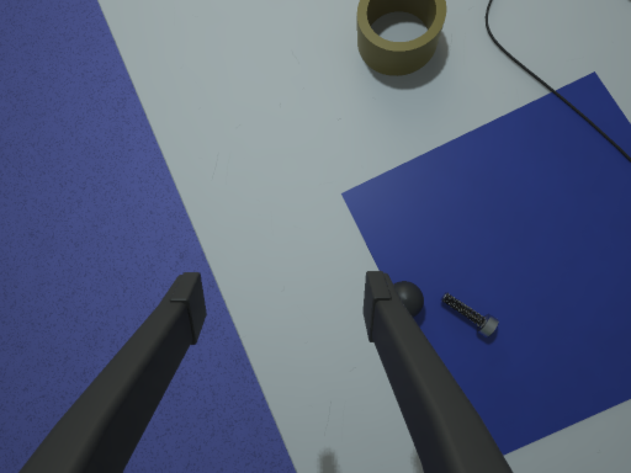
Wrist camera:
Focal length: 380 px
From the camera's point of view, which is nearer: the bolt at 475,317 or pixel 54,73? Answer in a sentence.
Looking at the bolt at 475,317 and pixel 54,73, what sits nearer the lens is the bolt at 475,317.
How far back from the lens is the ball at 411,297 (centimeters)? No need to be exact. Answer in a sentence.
Measured from the camera, the ball at 411,297 is 39 cm away.
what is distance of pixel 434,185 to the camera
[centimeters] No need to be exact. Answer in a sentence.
Along the camera's viewing axis, pixel 434,185 is 44 cm out.
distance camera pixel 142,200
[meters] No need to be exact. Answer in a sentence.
The distance between the lens and pixel 142,200 is 1.22 m.
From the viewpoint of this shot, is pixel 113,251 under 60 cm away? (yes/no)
No.
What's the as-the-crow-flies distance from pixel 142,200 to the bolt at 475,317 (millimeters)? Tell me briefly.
Straight-line distance, pixel 142,200 to the bolt at 475,317: 1111 mm.
